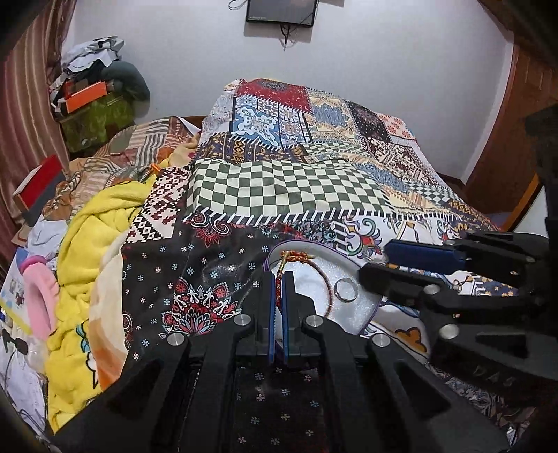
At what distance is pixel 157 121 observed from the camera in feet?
2.505

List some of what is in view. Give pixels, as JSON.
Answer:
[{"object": "loose ring", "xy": [345, 290]}, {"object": "red-and-gold cord bracelet", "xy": [316, 270]}]

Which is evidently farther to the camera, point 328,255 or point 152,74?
point 152,74

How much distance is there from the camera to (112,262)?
0.187m

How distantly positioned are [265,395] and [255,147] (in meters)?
0.455

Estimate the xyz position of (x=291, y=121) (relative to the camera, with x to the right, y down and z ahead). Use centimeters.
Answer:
(3.1, -29.2, 55.9)

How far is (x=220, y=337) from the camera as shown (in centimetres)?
6.8

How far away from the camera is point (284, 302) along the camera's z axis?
0.094 meters

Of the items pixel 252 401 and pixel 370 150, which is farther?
pixel 370 150

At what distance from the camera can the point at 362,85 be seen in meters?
1.173

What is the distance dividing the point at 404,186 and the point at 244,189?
0.273m

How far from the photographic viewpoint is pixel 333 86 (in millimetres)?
1196

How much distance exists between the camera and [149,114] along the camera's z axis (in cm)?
124.0

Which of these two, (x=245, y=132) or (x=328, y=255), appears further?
(x=245, y=132)

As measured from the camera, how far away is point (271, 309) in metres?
0.086

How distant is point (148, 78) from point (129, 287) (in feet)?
5.194

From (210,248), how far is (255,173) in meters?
0.123

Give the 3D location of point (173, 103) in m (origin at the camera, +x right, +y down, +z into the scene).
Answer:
(-0.759, -0.865, 1.214)
